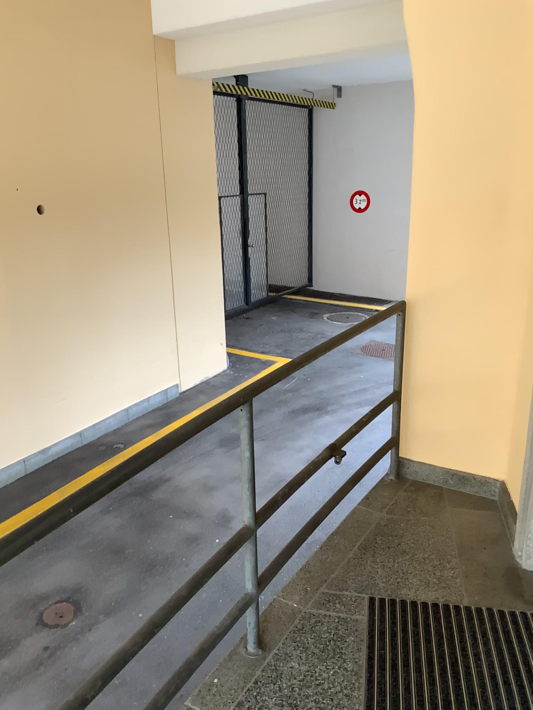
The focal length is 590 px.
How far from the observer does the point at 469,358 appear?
9.16ft

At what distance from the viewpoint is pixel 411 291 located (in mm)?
2828

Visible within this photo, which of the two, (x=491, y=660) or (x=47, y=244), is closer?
(x=491, y=660)

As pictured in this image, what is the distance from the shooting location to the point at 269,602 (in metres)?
2.17

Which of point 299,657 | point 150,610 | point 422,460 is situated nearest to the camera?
point 299,657

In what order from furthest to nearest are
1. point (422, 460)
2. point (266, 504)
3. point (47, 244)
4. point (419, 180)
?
point (47, 244)
point (422, 460)
point (419, 180)
point (266, 504)

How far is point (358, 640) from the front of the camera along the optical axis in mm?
2010

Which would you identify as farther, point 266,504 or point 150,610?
point 150,610

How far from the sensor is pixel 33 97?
4.61m

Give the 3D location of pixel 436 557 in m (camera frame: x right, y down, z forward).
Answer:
(0.70, 0.87, 2.43)

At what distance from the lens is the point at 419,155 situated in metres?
2.67

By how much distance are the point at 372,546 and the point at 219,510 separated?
6.98 ft

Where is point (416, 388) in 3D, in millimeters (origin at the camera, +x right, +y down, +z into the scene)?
(752, 205, 2941)

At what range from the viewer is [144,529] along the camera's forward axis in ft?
13.6

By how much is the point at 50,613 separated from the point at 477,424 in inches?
103

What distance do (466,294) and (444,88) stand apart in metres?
0.90

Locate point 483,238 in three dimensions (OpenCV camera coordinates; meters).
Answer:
(0.96, -0.48, 2.62)

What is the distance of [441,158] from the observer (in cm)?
262

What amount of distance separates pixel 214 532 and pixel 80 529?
3.16 feet

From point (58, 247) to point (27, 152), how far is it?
77cm

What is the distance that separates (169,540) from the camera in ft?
13.3

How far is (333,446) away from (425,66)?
5.51 ft
